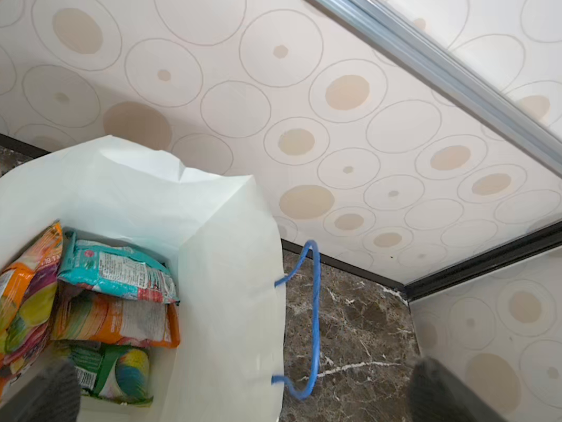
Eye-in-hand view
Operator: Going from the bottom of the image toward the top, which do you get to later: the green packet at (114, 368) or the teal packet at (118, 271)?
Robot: the teal packet
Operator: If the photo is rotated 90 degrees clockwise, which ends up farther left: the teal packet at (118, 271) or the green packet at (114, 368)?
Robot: the green packet
